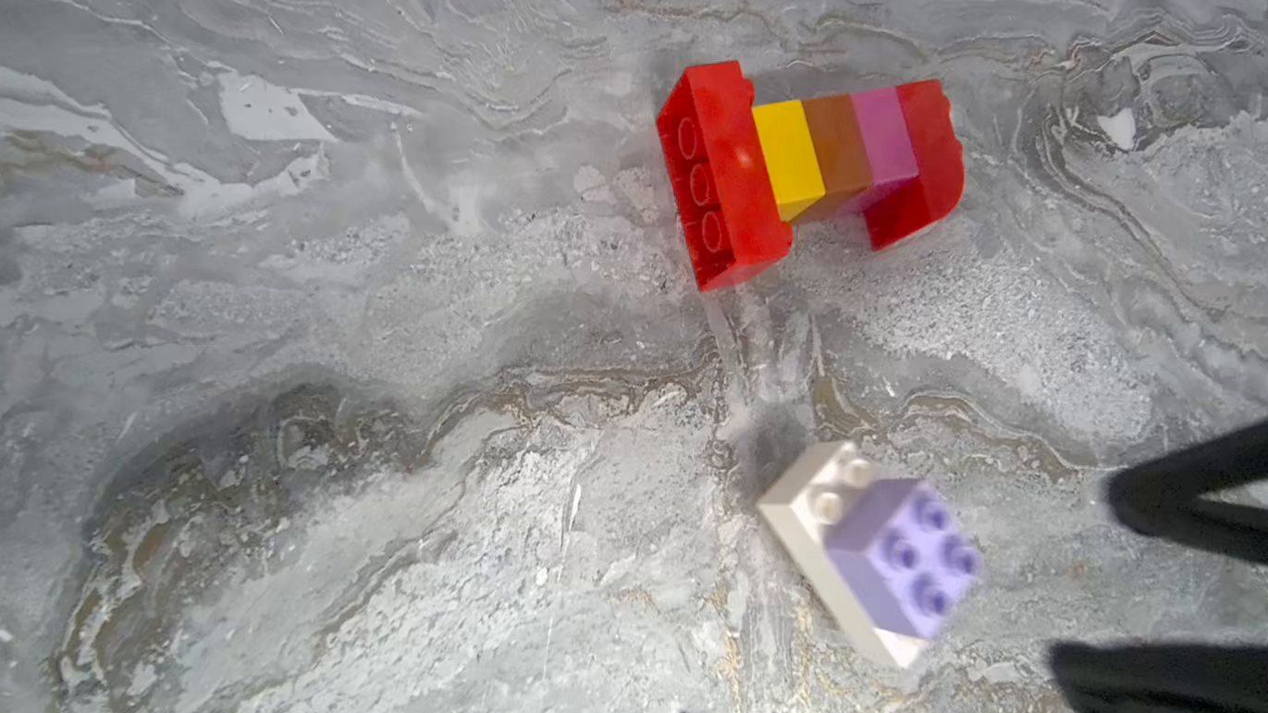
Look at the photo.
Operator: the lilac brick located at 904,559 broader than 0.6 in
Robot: Yes
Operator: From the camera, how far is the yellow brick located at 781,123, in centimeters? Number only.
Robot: 20.5
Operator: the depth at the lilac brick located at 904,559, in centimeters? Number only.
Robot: 18.6
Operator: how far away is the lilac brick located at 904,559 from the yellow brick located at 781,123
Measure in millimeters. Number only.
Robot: 135
